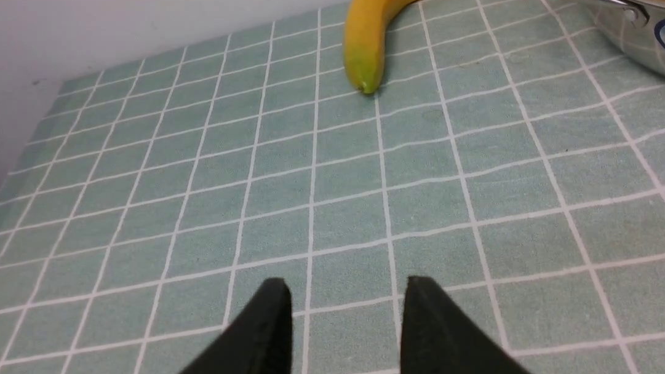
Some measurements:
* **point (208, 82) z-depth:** 50.1 centimetres.
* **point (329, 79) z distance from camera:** 44.8 centimetres.
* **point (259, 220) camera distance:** 35.2 centimetres.
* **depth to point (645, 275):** 25.4 centimetres.
